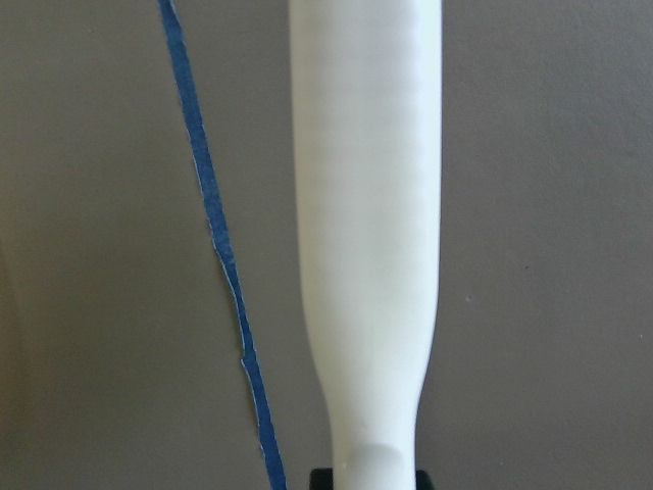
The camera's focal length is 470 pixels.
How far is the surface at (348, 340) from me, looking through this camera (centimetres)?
Roughly 11.1 cm.
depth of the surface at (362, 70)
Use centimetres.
Roughly 10.8 cm.
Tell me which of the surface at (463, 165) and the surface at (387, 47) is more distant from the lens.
The surface at (463, 165).
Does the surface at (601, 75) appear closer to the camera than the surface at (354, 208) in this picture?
No.
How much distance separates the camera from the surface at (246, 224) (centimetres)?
Roughly 25.8 cm.
